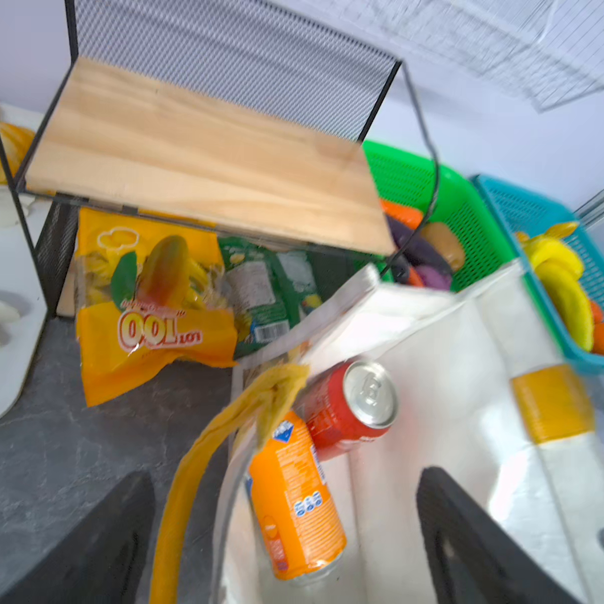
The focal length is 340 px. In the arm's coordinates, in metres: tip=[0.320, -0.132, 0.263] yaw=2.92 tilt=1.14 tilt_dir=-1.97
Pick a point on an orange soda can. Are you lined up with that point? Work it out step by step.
Orange soda can: pixel (294, 508)
Where the gripper would land, going straight down: (167, 544)
Gap right in the picture ≈ 0.086 m
Gap up in the picture ≈ 0.019 m
Picture right, in the arm's axes = (cos(yaw), sin(yaw)) = (cos(2.92), sin(2.92)) = (-0.976, 0.220)
Picture up, in the arm's axes = (-sin(yaw), cos(yaw)) = (-0.220, -0.976)
Move = gap right × picture right + gap up × picture up = 0.086 × (-0.976, 0.220) + 0.019 × (-0.220, -0.976) = (-0.088, 0.000) m
Goal = tip + move = (0.320, -0.132) + (-0.088, 0.000) = (0.232, -0.132) m
Distance to move = √((-0.088)² + 0.000²) = 0.088 m
Lined up (within 0.02 m)? 0.088 ≥ 0.02, so no
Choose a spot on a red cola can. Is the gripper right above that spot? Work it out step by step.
Red cola can: pixel (348, 405)
Where the gripper would land, going straight down: (167, 544)
Gap right in the picture ≈ 0.114 m
Gap up in the picture ≈ 0.082 m
Picture right, in the arm's axes = (cos(yaw), sin(yaw)) = (cos(2.92), sin(2.92)) = (-0.976, 0.220)
Picture up, in the arm's axes = (-sin(yaw), cos(yaw)) = (-0.220, -0.976)
Move = gap right × picture right + gap up × picture up = 0.114 × (-0.976, 0.220) + 0.082 × (-0.220, -0.976) = (-0.129, -0.055) m
Goal = tip + move = (0.320, -0.132) + (-0.129, -0.055) = (0.191, -0.187) m
Distance to move = √((-0.129)² + (-0.055)²) = 0.140 m
Lined up (within 0.02 m)? 0.140 ≥ 0.02, so no
